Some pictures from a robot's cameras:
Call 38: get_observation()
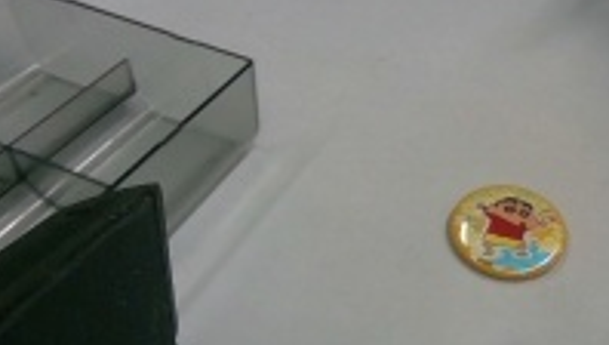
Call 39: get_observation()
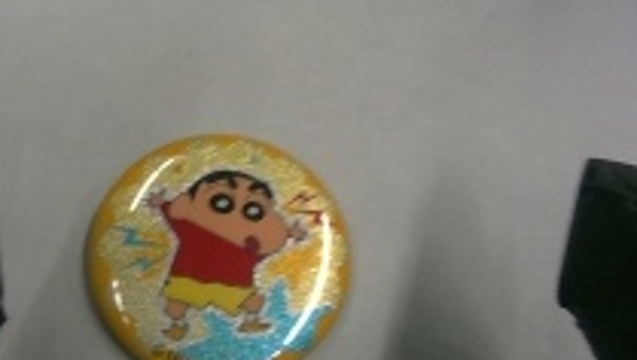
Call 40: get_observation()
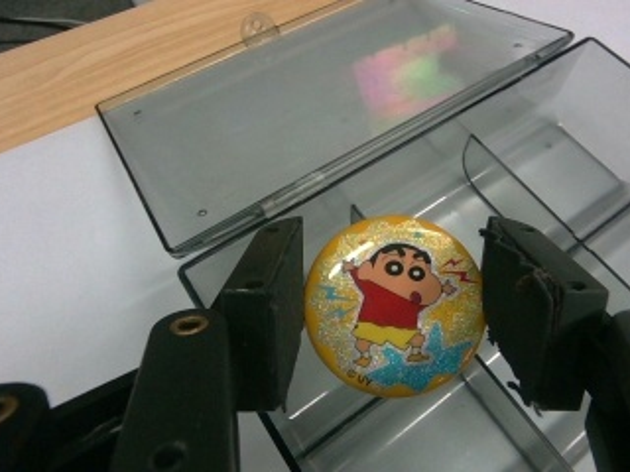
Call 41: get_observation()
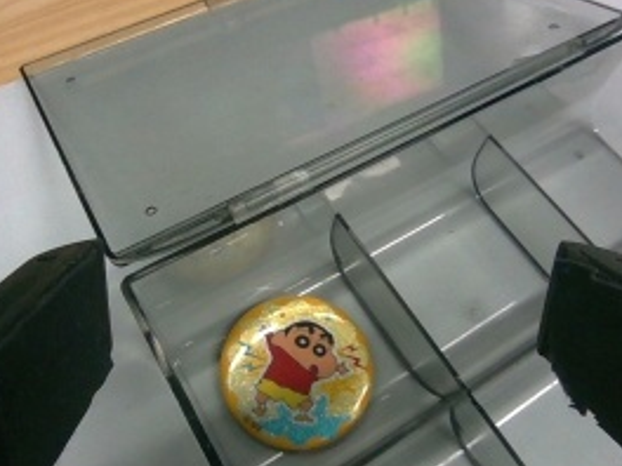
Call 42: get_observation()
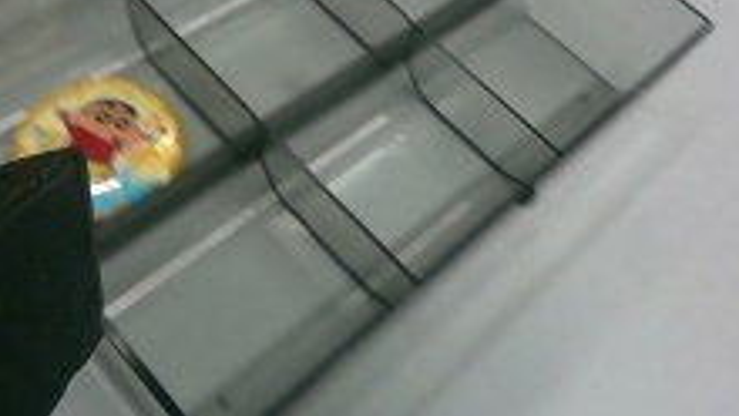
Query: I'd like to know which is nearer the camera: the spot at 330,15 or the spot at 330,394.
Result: The spot at 330,394
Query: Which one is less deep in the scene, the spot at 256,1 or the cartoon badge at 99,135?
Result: The cartoon badge at 99,135
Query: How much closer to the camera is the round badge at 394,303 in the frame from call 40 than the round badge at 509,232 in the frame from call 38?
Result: 15.0 cm
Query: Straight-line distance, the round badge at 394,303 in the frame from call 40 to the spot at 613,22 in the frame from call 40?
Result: 25.3 cm
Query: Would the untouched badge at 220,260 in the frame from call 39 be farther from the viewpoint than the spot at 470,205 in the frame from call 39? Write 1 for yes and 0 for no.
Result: 0
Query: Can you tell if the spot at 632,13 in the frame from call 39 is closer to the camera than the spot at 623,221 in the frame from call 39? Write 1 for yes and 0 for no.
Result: 0
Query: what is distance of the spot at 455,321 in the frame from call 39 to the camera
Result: 12.0 cm
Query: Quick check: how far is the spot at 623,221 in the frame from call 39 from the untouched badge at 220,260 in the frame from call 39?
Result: 5.8 cm
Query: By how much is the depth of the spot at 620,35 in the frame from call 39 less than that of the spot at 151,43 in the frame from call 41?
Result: 5.0 cm
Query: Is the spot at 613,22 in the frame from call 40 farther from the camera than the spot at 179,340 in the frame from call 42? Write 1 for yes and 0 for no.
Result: 1
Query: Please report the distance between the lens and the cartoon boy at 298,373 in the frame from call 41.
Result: 14.6 cm
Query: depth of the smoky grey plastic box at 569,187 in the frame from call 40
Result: 18.1 cm
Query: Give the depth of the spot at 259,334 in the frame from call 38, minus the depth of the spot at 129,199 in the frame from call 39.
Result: 11.0 cm
